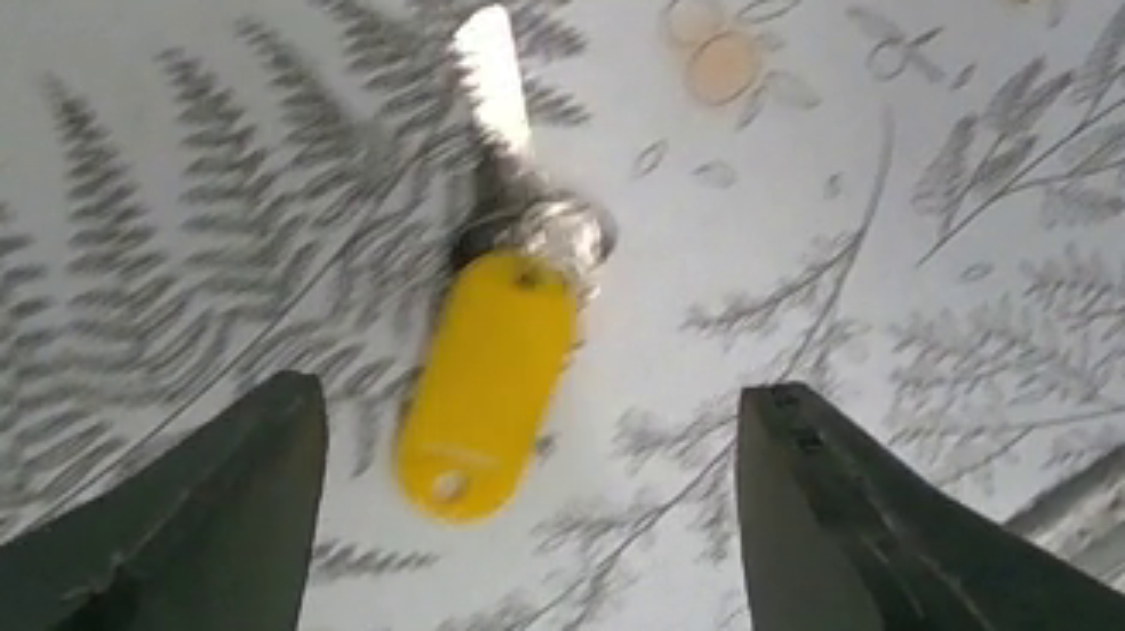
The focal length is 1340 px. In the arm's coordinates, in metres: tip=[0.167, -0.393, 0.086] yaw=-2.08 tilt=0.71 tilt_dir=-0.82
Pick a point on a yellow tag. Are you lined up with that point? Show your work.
Yellow tag: at (505, 324)
Where the gripper would land if lowered straight down: (412, 268)
Offset right in the image ≈ 0.014 m
Offset up in the image ≈ -0.009 m
Image right, in the arm's axes = (cos(yaw), sin(yaw)) = (cos(-2.08), sin(-2.08)) = (-0.487, -0.873)
Image up, in the arm's axes = (-sin(yaw), cos(yaw)) = (0.873, -0.487)
Move = offset right · image right + offset up · image up = 0.014 · (-0.487, -0.873) + (-0.009) · (0.873, -0.487) = (-0.015, -0.008) m
Target = tip + move = (0.167, -0.393) + (-0.015, -0.008) = (0.152, -0.401) m
Length of the move = √((-0.015)² + (-0.008)²) = 0.017 m
Lined up (within 0.02 m)? 0.017 < 0.02, so yes
